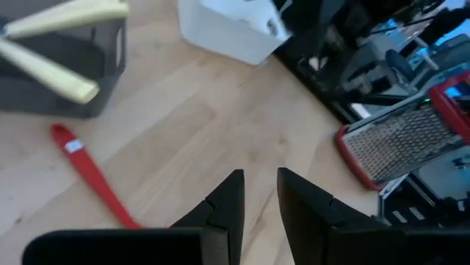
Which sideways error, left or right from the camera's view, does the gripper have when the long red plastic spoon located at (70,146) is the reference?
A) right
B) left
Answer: A
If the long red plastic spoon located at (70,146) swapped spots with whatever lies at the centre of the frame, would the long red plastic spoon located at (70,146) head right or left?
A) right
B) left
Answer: A
